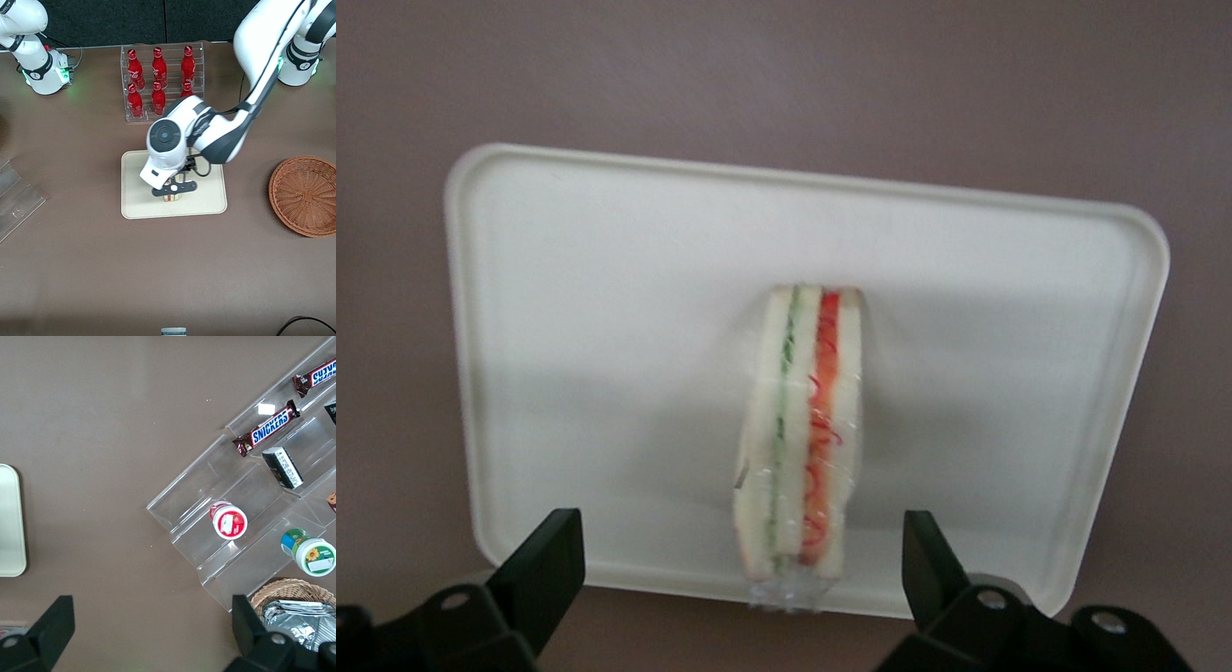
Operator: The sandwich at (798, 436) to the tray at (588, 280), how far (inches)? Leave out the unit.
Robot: 5.8
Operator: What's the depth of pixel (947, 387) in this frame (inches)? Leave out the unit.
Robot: 12.3
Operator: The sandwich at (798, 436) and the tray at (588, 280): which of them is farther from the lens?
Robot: tray
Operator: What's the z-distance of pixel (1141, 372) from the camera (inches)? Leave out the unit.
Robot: 12.1
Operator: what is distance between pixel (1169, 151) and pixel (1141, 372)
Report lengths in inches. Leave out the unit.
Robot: 4.7
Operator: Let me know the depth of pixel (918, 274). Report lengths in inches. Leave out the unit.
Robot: 11.6
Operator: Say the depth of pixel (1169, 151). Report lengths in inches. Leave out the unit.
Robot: 10.8
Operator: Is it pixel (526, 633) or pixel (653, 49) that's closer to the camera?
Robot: pixel (526, 633)
